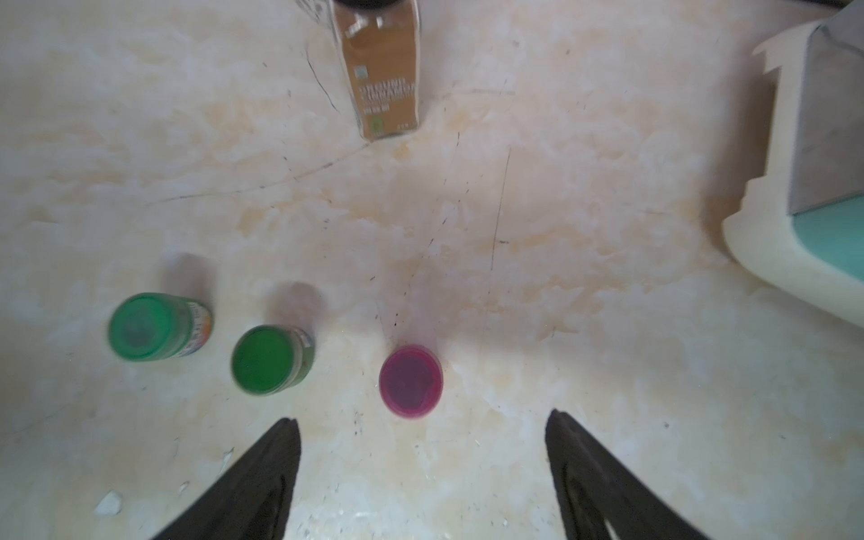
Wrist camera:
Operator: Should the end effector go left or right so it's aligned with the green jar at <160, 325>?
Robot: Left
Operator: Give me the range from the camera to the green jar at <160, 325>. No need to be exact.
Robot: 15 cm
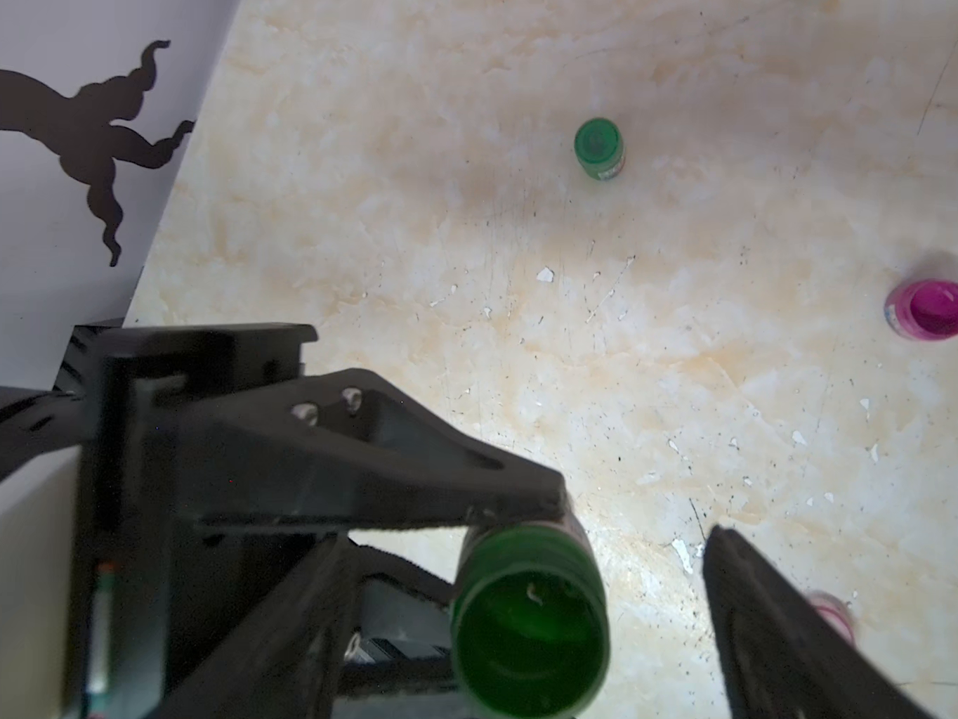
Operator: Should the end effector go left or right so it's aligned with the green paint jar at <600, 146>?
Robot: Right
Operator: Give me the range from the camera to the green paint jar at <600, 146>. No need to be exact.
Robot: 33 cm
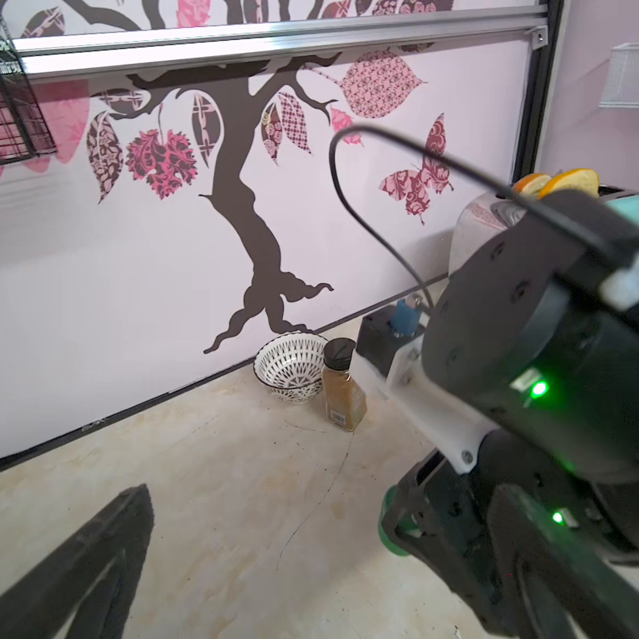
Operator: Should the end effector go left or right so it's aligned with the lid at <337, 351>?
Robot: Right
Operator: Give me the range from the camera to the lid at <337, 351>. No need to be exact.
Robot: 42 cm
